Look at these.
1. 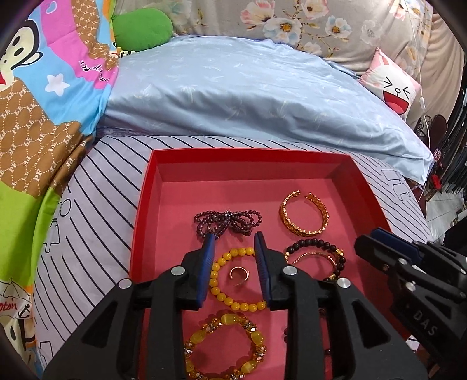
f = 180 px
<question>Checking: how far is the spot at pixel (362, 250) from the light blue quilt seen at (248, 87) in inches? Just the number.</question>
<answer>12.7</answer>
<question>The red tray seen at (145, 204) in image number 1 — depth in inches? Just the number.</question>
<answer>5.3</answer>
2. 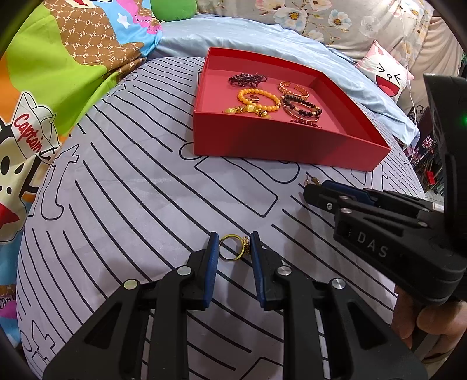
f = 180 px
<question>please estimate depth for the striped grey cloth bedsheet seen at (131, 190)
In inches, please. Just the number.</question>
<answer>5.3</answer>
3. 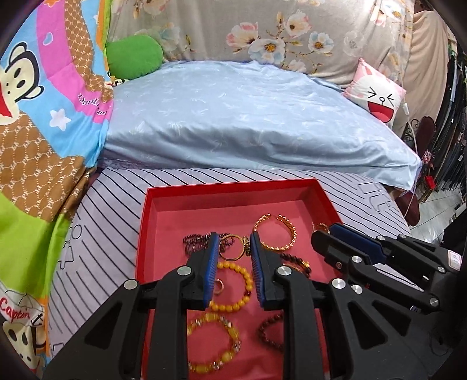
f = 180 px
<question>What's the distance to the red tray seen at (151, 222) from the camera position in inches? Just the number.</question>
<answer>8.1</answer>
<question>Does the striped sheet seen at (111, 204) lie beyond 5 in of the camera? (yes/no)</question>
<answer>Yes</answer>
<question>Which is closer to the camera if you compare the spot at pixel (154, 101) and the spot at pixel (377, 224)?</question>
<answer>spot at pixel (377, 224)</answer>
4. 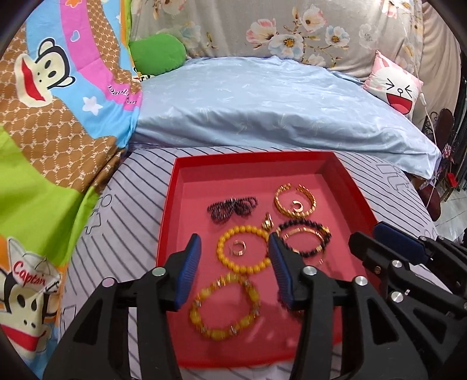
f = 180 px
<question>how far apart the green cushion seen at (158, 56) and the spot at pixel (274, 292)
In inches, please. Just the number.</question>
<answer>40.1</answer>
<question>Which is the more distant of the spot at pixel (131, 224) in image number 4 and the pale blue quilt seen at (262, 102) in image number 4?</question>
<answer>pale blue quilt seen at (262, 102) in image number 4</answer>
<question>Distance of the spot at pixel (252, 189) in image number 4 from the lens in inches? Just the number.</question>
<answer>10.1</answer>
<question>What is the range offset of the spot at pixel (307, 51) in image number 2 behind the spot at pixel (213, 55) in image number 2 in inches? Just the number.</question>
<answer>10.1</answer>
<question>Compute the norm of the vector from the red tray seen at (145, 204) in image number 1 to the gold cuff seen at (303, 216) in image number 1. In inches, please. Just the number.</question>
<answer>6.4</answer>
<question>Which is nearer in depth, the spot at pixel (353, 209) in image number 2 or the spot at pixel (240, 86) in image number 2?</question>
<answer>spot at pixel (353, 209) in image number 2</answer>
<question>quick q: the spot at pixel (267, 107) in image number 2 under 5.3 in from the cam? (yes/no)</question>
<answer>No</answer>
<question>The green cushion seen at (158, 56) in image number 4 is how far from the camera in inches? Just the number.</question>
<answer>26.0</answer>
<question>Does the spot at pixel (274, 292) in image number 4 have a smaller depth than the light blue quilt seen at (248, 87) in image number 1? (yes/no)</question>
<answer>Yes</answer>
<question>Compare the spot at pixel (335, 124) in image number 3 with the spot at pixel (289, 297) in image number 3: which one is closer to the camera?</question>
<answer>spot at pixel (289, 297) in image number 3</answer>
